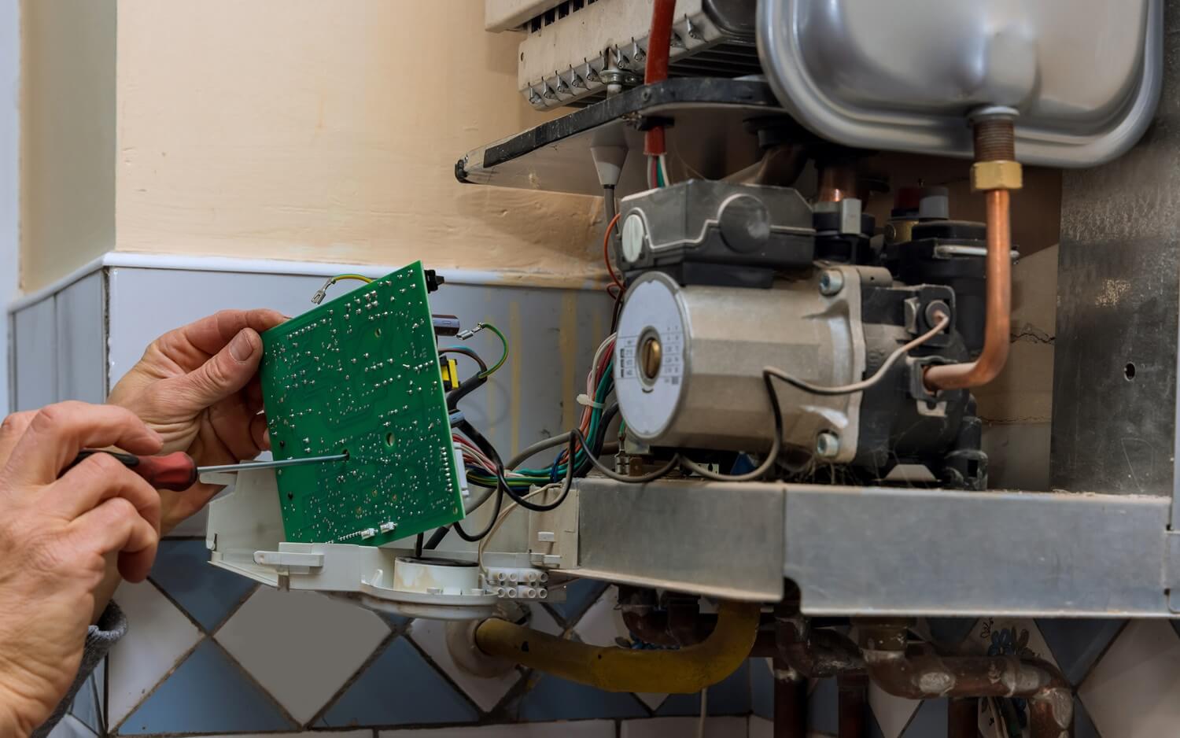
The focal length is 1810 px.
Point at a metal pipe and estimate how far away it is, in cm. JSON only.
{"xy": [629, 660], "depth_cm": 112.6}
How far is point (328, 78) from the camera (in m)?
1.34
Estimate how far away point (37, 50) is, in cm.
147.5
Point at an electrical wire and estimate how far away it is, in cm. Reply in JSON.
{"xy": [864, 381], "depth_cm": 94.5}
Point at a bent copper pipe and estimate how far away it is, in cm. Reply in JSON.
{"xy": [969, 678], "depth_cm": 105.9}
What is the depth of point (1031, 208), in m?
1.10
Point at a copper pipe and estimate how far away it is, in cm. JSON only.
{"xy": [995, 306], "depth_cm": 94.2}
